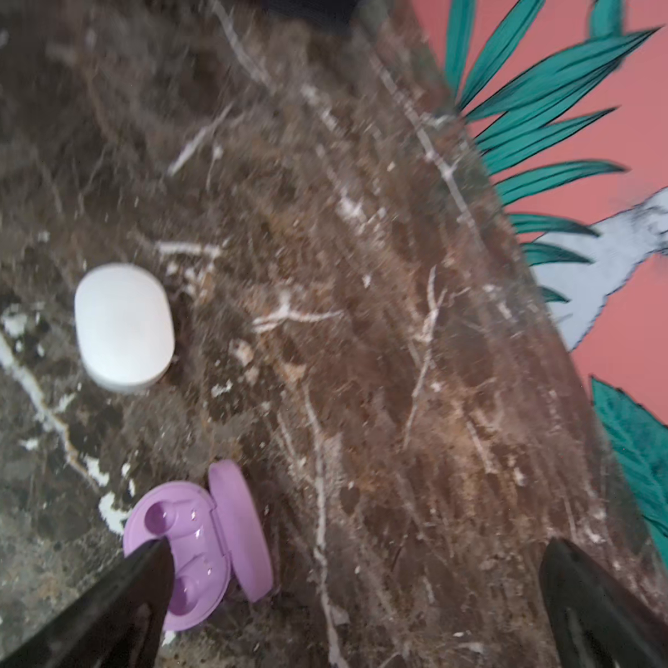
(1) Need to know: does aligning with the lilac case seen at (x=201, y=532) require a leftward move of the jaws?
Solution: Yes.
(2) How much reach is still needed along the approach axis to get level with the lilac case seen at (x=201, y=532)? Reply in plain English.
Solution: Around 6.3 cm forward.
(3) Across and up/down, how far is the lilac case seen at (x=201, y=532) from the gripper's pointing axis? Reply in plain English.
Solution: Move 7.2 cm left and 6.9 cm down.
